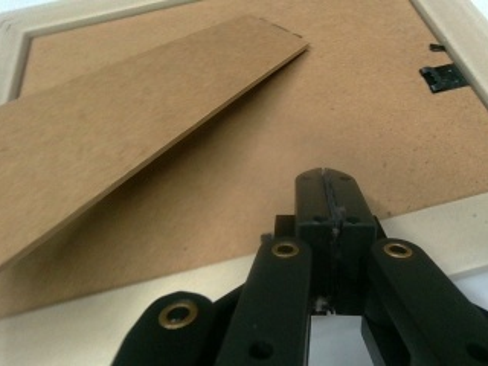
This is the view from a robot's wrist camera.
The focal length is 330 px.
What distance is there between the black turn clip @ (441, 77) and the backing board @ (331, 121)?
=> It's about 6.3 cm.
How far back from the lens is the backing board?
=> Roughly 15.8 cm.
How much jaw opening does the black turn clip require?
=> roughly 1.9 cm
